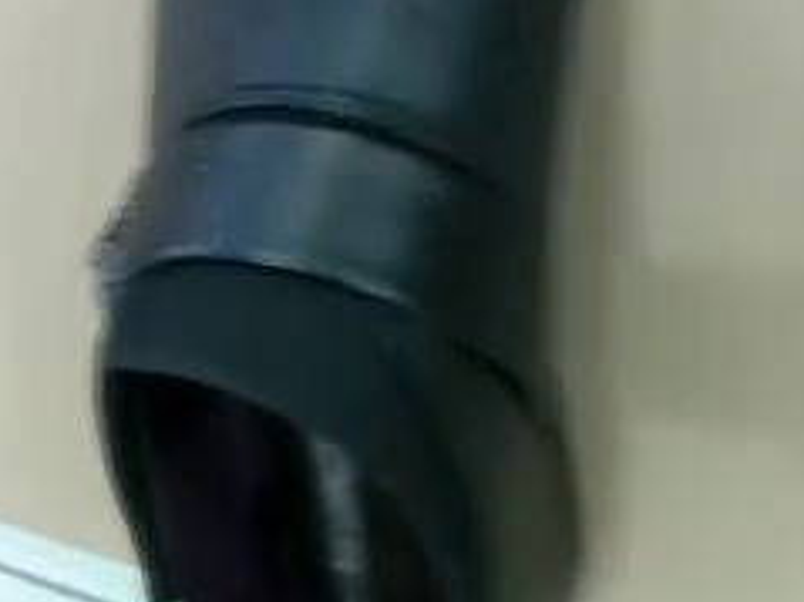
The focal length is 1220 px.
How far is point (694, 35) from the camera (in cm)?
22.7
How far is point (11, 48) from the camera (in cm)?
27.9
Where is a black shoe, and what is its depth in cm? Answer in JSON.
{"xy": [327, 408], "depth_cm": 16.8}
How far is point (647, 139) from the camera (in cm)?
23.7
